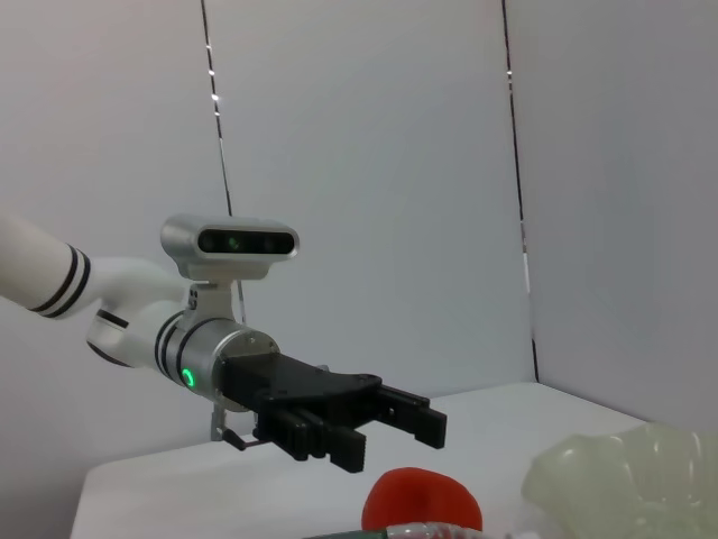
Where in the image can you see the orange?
(423,501)

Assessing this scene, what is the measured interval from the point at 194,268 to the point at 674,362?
50.0 cm

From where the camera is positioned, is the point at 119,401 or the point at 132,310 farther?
the point at 119,401

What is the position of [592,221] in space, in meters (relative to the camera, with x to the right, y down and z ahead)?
(0.266, -0.059, 0.801)

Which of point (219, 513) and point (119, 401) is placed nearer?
point (219, 513)

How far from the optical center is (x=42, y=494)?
807mm

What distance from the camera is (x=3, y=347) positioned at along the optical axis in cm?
78.3

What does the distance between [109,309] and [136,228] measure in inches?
10.65

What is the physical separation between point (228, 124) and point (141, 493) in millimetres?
430

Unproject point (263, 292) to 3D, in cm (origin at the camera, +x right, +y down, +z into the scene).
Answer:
(-13.0, 2.6, 85.9)

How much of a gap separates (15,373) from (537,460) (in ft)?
1.949

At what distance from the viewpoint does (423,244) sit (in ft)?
2.992

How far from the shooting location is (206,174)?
2.709 ft

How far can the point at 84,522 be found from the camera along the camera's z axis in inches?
25.49

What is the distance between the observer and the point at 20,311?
2.573 ft

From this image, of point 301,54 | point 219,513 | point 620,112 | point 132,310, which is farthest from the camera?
point 301,54

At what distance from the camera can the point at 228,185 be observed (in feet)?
2.736

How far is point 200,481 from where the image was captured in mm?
724
